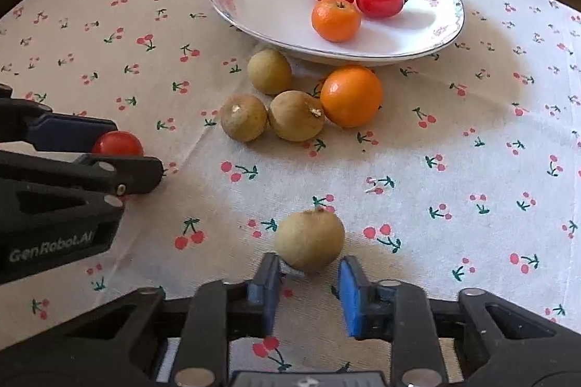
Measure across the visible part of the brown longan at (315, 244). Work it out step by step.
Real size ≈ 2.4 cm
Edges: (288, 215), (332, 261)
Apparent size = √((332 − 288)² + (261 − 215)²) = 64 px
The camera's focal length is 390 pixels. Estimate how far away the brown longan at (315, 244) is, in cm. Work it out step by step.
Distance from the camera = focal length × real size / apparent size = 390 × 2.4 / 64 = 14.6 cm
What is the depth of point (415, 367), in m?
0.060
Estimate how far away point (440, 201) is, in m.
0.197
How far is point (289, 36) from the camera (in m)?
0.250
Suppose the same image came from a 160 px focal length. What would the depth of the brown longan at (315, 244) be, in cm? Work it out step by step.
Distance from the camera = focal length × real size / apparent size = 160 × 2.4 / 64 = 6.0 cm
